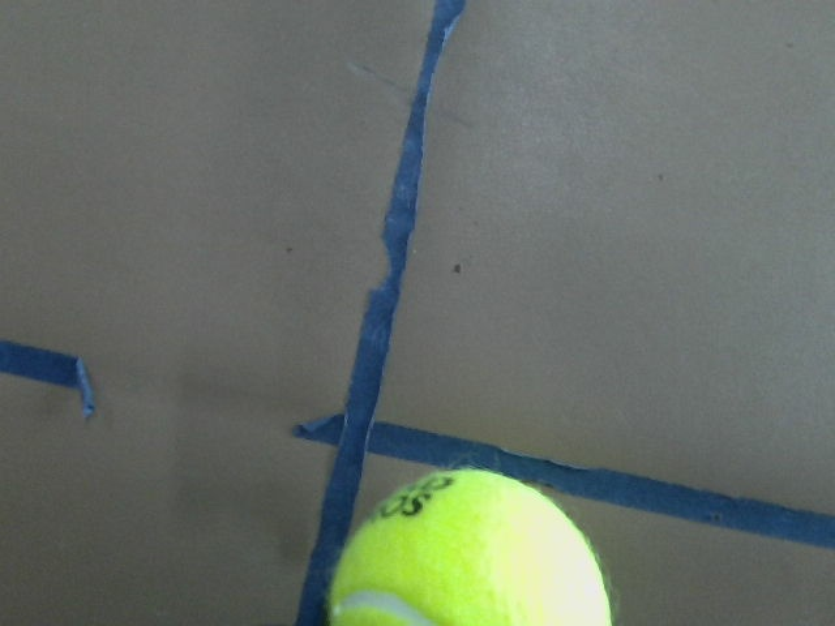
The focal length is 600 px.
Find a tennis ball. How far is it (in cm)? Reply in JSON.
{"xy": [467, 548], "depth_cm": 13.0}
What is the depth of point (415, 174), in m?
0.20
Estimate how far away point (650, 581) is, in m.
0.19
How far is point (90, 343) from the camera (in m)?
0.20
